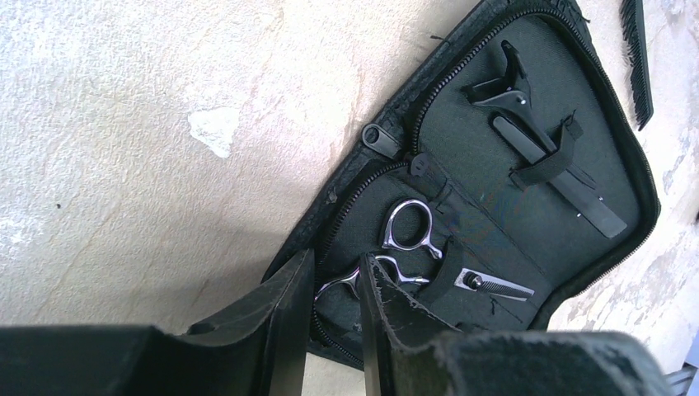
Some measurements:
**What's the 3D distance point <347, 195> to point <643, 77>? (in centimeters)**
~25.8 cm

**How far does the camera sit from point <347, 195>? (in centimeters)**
~15.3 cm

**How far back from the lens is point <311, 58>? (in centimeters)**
~13.3 cm

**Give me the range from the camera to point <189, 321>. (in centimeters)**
~13.5 cm

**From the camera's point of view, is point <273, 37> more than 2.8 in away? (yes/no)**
Yes

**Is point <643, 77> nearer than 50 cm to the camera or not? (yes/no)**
Yes

